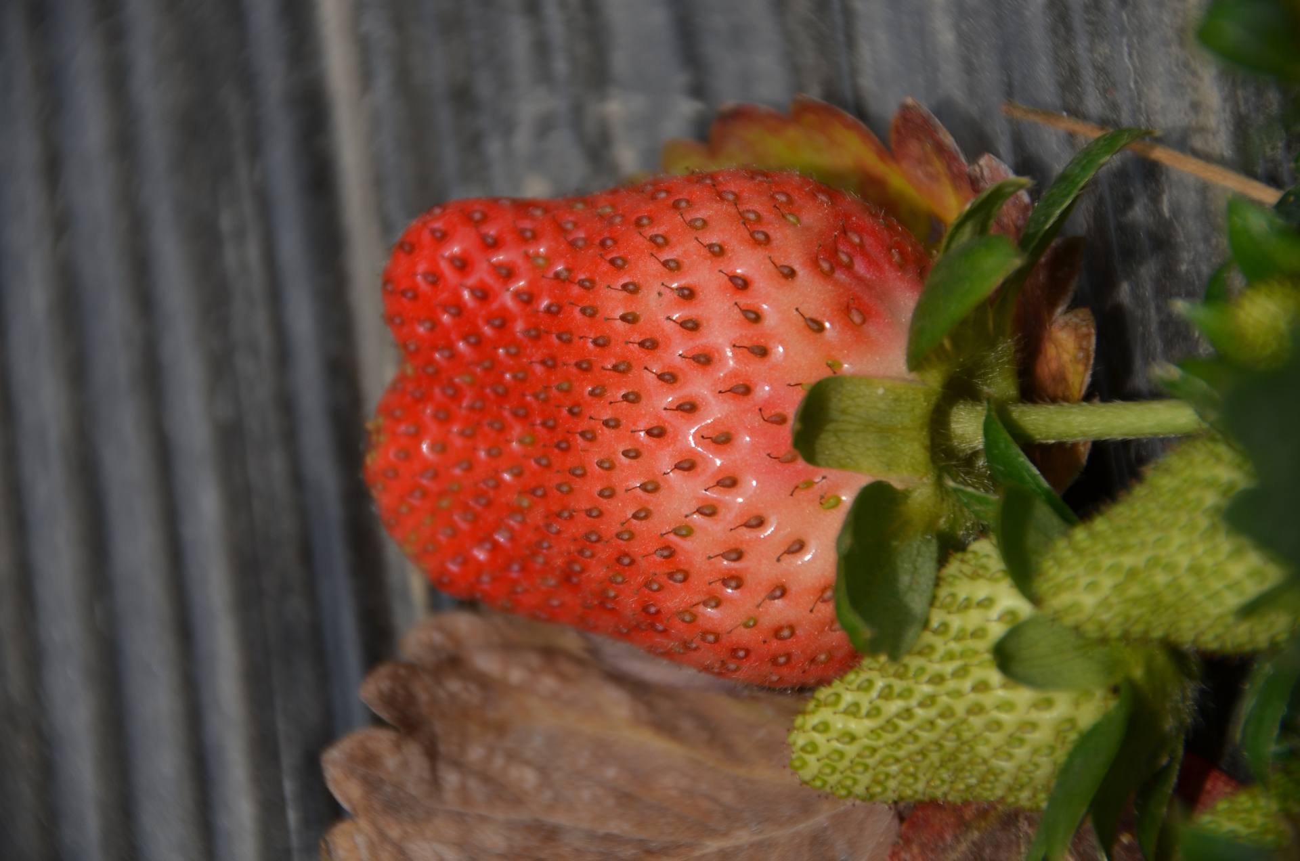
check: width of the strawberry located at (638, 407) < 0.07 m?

Yes

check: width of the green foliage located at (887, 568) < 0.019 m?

Yes

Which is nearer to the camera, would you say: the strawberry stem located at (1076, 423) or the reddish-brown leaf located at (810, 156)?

strawberry stem

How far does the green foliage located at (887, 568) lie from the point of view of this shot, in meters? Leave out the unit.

0.129

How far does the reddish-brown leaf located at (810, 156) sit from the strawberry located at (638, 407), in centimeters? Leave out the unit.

4.1

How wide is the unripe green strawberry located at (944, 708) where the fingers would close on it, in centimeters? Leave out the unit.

1.8

